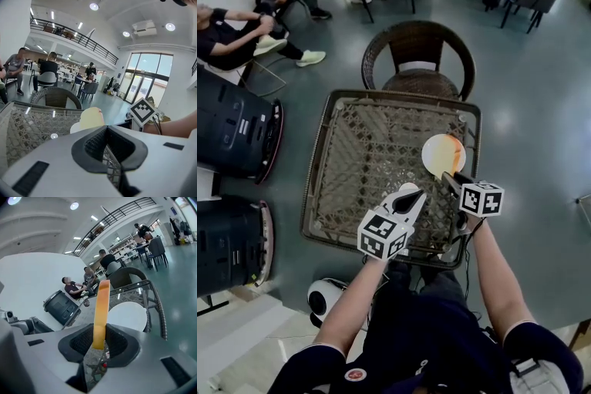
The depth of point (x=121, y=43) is 442 centimeters.
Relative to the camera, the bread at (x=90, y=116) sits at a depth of 25 centimeters.
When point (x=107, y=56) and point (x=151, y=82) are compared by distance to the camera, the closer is point (x=151, y=82).
